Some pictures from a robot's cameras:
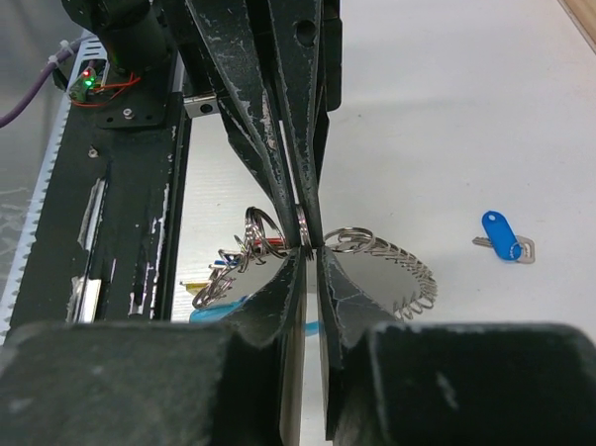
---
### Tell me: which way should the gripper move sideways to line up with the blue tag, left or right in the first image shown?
right

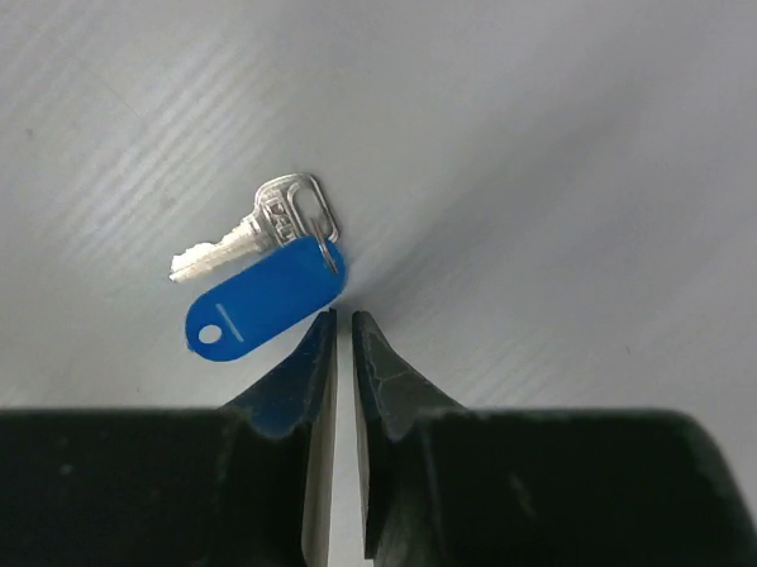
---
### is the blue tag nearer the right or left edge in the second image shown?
left

